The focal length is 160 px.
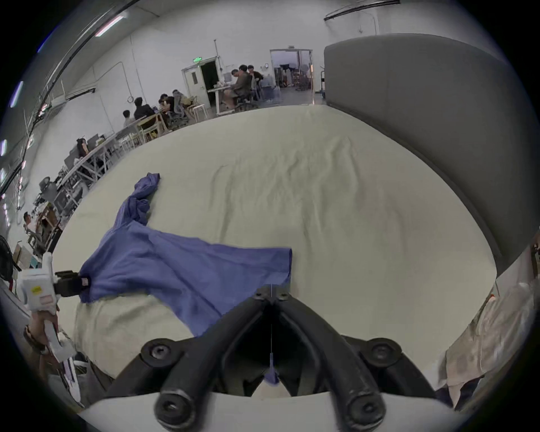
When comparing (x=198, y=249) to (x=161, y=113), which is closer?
(x=198, y=249)

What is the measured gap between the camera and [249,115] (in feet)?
3.055

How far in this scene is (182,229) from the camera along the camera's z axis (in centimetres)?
29.7

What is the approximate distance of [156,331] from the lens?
163 mm

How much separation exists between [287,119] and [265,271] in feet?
2.577

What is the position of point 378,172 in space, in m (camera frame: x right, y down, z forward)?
(0.293, -0.119, 0.359)

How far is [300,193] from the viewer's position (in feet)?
1.082

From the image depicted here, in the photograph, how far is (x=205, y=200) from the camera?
13.80 inches

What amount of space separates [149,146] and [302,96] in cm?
600.8

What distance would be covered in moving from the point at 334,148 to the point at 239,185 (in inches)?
12.95

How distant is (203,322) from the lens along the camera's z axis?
0.174 m

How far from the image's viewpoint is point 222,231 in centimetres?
28.1

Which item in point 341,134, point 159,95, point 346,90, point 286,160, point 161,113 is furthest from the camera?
point 159,95

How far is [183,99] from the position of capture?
3.664 metres

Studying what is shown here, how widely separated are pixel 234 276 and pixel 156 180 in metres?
0.457

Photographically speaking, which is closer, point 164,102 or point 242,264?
point 242,264

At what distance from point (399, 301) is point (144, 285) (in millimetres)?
412

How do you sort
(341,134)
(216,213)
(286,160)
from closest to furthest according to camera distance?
1. (216,213)
2. (286,160)
3. (341,134)

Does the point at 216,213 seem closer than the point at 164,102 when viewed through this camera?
Yes

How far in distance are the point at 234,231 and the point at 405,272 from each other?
301mm

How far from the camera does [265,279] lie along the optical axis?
0.697 ft

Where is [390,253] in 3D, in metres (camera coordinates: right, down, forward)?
(0.200, 0.062, 0.212)

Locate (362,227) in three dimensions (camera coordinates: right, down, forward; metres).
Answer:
(0.165, 0.020, 0.254)
